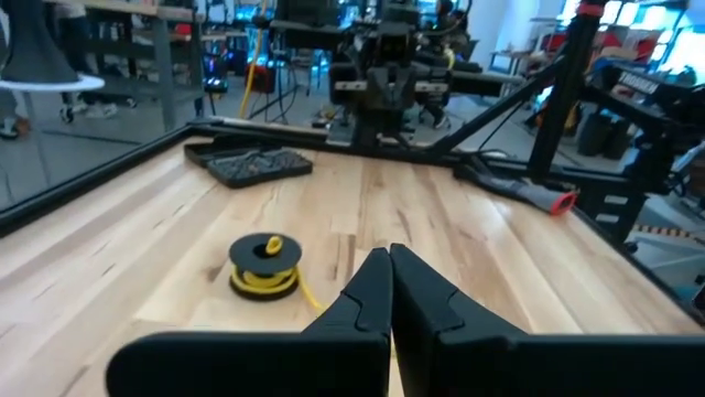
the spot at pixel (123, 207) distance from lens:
447 millimeters
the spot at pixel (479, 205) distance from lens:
586 millimeters
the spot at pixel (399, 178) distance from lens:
662 millimeters
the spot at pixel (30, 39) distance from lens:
1483 millimeters
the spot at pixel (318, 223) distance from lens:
473 millimeters
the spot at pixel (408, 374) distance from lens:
78 millimeters
